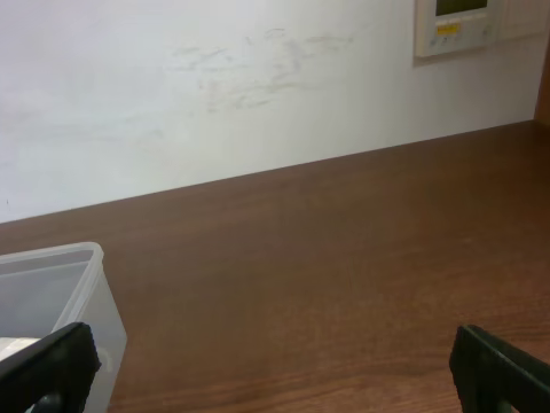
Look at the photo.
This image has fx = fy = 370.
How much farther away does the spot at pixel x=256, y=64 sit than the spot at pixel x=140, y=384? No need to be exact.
roughly 10in
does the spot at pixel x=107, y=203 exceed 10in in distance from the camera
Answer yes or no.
yes
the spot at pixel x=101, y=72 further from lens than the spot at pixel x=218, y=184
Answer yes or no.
no
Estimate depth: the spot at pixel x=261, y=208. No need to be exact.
roughly 20in
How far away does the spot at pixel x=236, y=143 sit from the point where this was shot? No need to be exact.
roughly 24in
